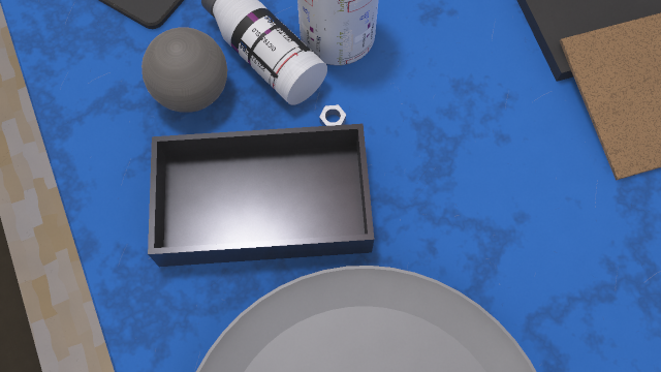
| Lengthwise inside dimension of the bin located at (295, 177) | 156 millimetres |
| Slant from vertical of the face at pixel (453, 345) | 89 deg |
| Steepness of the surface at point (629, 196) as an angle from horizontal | 0 deg |
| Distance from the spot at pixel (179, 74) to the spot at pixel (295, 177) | 121 millimetres |
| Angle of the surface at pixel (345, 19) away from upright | 0 deg |
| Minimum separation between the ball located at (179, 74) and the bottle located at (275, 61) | 14 millimetres |
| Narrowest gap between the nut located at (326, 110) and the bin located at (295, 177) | 12 millimetres |
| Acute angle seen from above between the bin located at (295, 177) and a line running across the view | 4 deg |
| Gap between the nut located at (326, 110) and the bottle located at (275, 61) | 20 millimetres |
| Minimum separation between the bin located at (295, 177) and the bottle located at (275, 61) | 32 millimetres |
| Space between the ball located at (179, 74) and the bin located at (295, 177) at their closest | 24 millimetres |
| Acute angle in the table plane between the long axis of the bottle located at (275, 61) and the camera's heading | 42 deg |
